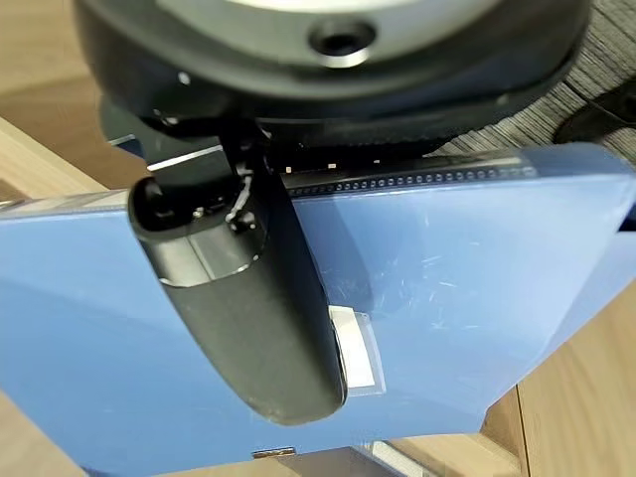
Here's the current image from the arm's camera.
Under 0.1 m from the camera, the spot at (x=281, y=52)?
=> Yep.
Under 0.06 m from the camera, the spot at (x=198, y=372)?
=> Nope.
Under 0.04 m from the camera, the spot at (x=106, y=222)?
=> Nope.
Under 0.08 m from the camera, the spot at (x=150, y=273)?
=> Nope.
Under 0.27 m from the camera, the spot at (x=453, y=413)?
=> Yep.
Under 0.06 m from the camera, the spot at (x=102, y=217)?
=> Nope.
